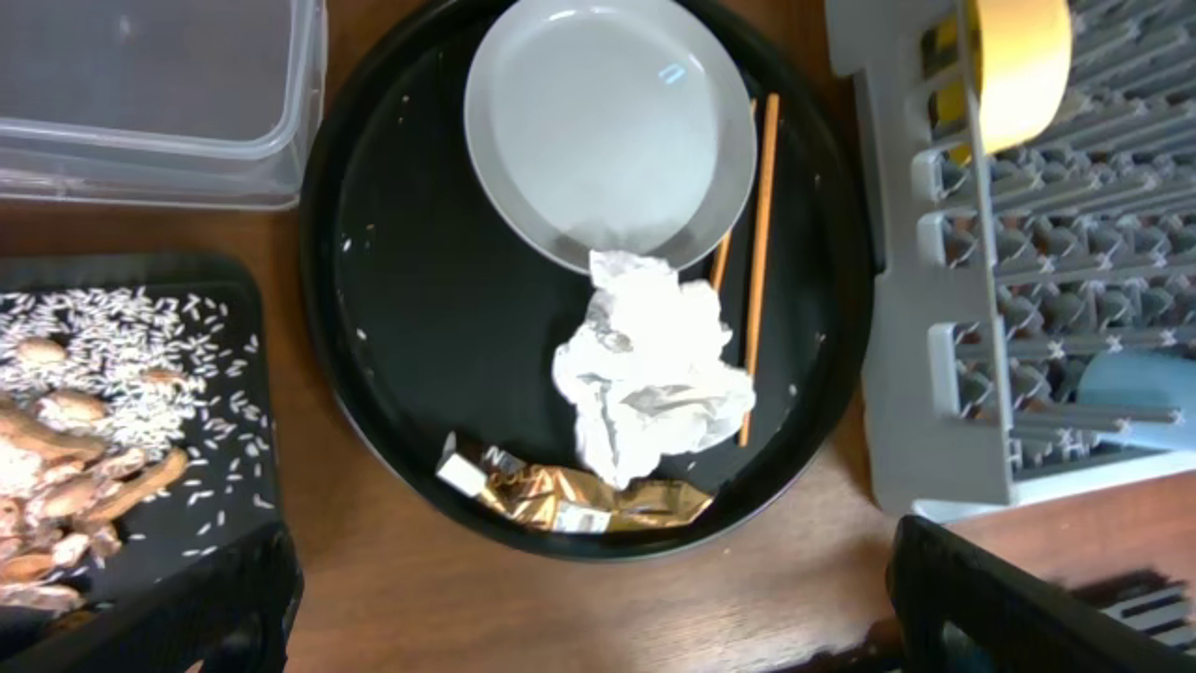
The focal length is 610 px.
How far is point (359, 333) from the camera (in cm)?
33.7
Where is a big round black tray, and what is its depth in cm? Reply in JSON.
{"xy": [445, 311], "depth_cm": 35.3}
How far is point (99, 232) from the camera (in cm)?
30.3
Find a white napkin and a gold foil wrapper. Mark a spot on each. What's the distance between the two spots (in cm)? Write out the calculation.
White napkin: pixel (662, 400), depth ≈ 36.4 cm
Gold foil wrapper: pixel (554, 498), depth ≈ 34.4 cm
Offset in the image plane ≈ 8.3 cm
Depth offset = 36.4 - 34.4 = 2.0 cm
Distance = √(offset in the image plane² + depth offset²) = √(8.3² + 2.0²) = 8.5 cm
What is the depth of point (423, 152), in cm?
35.3
